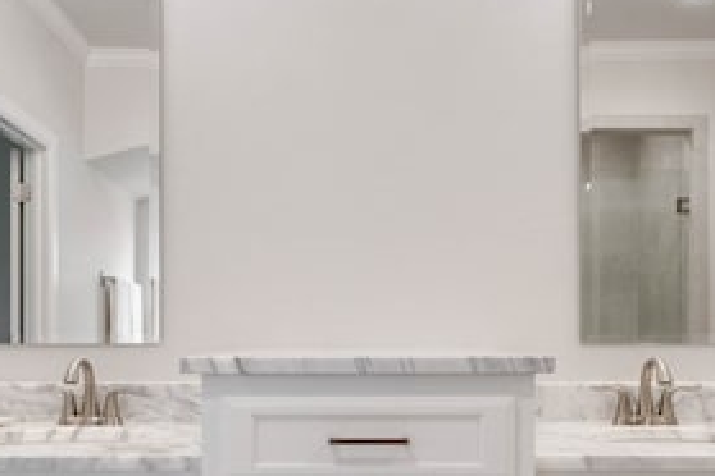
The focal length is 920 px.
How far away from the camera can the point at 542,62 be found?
210 centimetres

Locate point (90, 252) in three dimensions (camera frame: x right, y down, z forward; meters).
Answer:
(-0.59, 0.03, 2.06)

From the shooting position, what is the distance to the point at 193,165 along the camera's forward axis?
6.87 ft

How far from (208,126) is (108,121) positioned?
22 centimetres

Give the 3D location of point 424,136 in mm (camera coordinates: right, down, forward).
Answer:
(150, -222, 2091)

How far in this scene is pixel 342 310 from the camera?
206cm

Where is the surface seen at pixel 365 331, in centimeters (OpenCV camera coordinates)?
(2, 21, 205)

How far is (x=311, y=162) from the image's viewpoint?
2.09m

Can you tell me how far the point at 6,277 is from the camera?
6.78 feet

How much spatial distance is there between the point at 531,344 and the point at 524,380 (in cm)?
61

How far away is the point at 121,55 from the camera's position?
210 cm

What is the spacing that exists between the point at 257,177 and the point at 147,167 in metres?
0.24

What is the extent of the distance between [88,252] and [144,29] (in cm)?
51

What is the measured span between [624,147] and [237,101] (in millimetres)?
863

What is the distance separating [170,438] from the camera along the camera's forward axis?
1.72m

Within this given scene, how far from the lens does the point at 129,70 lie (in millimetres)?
2091

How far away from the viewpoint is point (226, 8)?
6.96ft

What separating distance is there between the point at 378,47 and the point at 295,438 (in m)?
1.01
